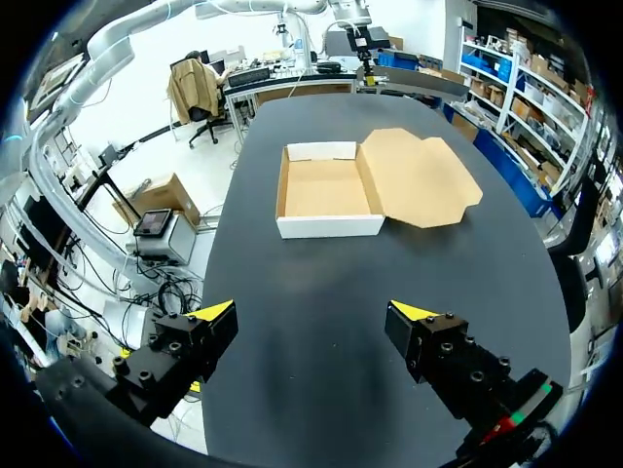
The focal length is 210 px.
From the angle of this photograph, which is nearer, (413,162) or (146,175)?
(413,162)

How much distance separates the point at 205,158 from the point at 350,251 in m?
2.159

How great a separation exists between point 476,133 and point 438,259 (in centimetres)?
206.8

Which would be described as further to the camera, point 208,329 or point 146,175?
point 146,175

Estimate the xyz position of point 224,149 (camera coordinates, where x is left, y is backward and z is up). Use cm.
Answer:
(96.3, -193.1, 91.2)

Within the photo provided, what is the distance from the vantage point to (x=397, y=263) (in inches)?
10.22

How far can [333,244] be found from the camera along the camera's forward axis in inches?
11.19

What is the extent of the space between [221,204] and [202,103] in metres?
1.400

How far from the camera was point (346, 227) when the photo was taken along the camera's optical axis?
0.908ft

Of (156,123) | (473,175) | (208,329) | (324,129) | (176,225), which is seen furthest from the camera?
(156,123)

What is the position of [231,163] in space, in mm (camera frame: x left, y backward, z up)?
(779, -1746, 670)

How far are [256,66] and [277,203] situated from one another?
77.12 inches

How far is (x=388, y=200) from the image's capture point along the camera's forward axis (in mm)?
274

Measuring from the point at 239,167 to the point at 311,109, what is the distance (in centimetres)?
36.0

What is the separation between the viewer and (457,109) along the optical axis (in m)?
1.862

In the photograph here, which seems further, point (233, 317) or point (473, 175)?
point (473, 175)

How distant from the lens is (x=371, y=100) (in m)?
0.652

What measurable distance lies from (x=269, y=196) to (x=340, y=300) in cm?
21.5

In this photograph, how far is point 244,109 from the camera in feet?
7.374

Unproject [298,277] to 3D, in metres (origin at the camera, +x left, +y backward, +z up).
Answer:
(0.020, -0.258, -0.055)

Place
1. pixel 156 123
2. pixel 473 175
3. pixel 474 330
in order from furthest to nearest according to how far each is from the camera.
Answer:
pixel 156 123 > pixel 473 175 > pixel 474 330

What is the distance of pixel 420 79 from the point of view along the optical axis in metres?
1.392

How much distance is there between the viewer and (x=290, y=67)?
1.292m
